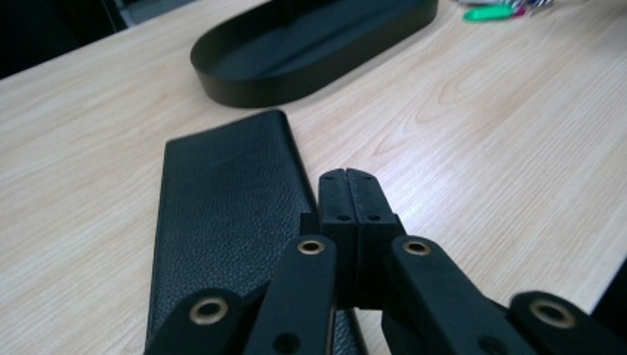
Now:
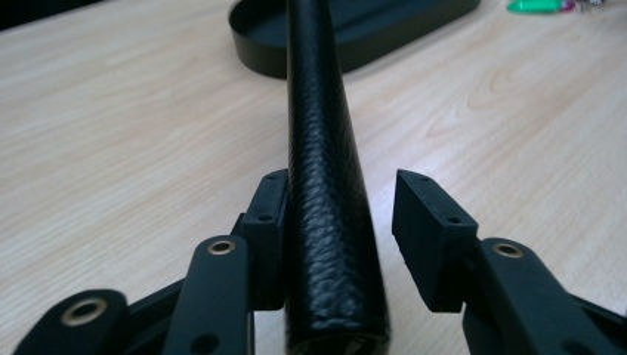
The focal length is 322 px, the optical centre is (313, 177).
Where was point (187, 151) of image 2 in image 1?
[150, 187]
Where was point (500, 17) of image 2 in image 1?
[454, 27]
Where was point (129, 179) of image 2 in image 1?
[96, 219]
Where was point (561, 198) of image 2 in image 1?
[497, 207]
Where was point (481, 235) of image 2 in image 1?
hidden
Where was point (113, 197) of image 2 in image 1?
[80, 237]
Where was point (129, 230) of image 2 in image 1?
[93, 268]
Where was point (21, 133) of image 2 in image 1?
[1, 181]
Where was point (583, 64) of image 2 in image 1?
[529, 69]
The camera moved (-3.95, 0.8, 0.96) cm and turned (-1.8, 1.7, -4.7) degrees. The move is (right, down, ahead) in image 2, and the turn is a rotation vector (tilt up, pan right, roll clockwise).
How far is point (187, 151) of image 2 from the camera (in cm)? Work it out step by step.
Same point in image 1: (150, 187)
Lens distortion: small
With the camera's turn undone = (150, 187) rotated by (1.8, -1.7, 4.7) degrees = (138, 163)
Parallax in x = 138 - 187 = -49 px
Pixels from centre = 138 - 313 = -175 px
Depth = (focal length * move right - pixels from centre * move ahead) / parallax = (322 * (-3.95) - (-175) * 0.96) / (-49) = (-1271.9 - (-168)) / (-49) = -1103.9 / (-49) = 22.5 cm
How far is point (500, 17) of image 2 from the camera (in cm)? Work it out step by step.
Same point in image 1: (454, 27)
Lens distortion: small
With the camera's turn undone = (454, 27) rotated by (1.8, -1.7, 4.7) degrees = (457, 28)
Parallax in x = 457 - 500 = -43 px
Pixels from centre = 457 - 313 = 144 px
Depth = (focal length * move right - pixels from centre * move ahead) / parallax = (322 * (-3.95) - 144 * 0.96) / (-43) = (-1271.9 - 138.24) / (-43) = -1410.14 / (-43) = 32.8 cm
